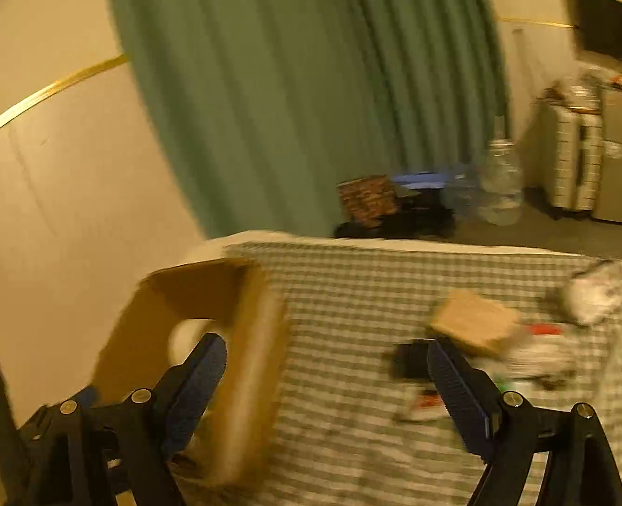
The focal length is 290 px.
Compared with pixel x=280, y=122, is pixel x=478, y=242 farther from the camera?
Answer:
yep
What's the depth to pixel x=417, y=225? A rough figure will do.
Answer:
roughly 1.40 m
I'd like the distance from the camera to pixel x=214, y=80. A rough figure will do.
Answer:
roughly 0.74 m
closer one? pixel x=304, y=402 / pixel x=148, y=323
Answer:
pixel x=304, y=402
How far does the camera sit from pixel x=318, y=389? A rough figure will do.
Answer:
roughly 0.34 m
